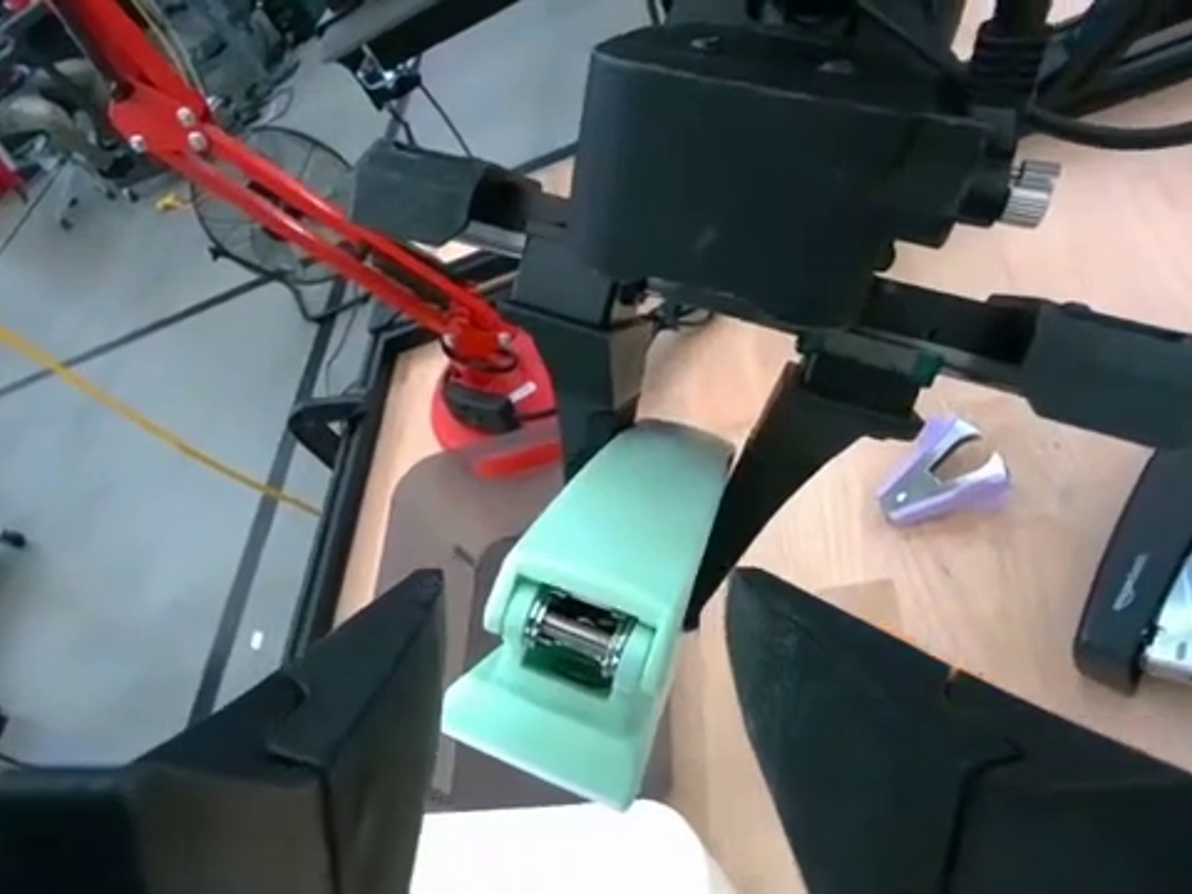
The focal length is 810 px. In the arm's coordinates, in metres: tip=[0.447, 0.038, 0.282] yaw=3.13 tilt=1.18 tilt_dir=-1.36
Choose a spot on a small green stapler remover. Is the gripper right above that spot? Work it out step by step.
Small green stapler remover: pixel (555, 706)
Going straight down, the gripper lands at: (632, 657)
Gap right in the picture ≈ -0.014 m
Gap up in the picture ≈ -0.002 m
Picture right, in the arm's axes = (cos(yaw), sin(yaw)) = (cos(3.13), sin(3.13)) = (-1.000, 0.012)
Picture up, in the arm's axes = (-sin(yaw), cos(yaw)) = (-0.012, -1.000)
Move = gap right × picture right + gap up × picture up = -0.014 × (-1.000, 0.012) + (-0.002) × (-0.012, -1.000) = (0.014, 0.002) m
Target = tip + move = (0.447, 0.038) + (0.014, 0.002) = (0.461, 0.040) m
Length of the move = √(0.014² + 0.002²) = 0.014 m
Lined up (within 0.02 m)? 0.014 < 0.02, so yes
